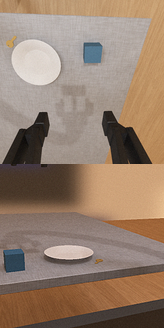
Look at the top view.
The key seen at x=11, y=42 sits three hundred seventy millimetres from the camera.
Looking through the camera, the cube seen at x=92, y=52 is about three hundred fifty-seven millimetres away.
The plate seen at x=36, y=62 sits four hundred nine millimetres from the camera.
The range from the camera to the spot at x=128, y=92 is one thousand three hundred fifty-seven millimetres.
